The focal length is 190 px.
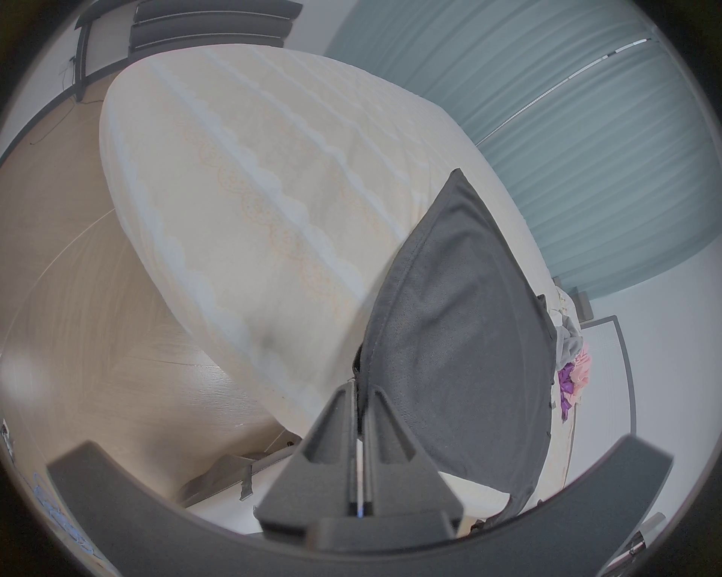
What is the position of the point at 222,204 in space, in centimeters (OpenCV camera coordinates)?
(-8.3, -5.1, 9.7)

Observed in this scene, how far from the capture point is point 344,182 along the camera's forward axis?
0.155m

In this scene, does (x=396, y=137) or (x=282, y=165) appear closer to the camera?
(x=282, y=165)

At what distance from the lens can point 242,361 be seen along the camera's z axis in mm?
95

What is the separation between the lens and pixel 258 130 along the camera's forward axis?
12.2cm

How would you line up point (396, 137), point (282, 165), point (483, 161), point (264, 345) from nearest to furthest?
point (264, 345) < point (282, 165) < point (396, 137) < point (483, 161)

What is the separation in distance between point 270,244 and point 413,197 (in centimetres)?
17.2

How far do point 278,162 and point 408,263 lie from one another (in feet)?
0.420

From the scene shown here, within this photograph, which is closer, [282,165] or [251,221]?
[251,221]

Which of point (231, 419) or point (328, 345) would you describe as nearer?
point (328, 345)

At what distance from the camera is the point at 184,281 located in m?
0.086

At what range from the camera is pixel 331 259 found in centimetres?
12.7

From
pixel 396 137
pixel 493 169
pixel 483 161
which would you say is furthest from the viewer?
pixel 493 169

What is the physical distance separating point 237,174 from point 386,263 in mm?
125

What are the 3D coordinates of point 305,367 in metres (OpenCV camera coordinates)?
(-0.031, 0.044, 0.103)

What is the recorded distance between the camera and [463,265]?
0.203 m

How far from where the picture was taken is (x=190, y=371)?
0.337m

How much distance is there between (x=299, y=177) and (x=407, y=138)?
0.259m

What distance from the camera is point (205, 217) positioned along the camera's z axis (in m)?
0.092

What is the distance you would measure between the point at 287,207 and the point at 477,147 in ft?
5.516

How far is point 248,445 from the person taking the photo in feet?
1.143

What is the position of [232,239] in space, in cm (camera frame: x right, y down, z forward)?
(-7.2, -2.8, 9.7)

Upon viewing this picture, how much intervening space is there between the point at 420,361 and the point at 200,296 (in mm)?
147
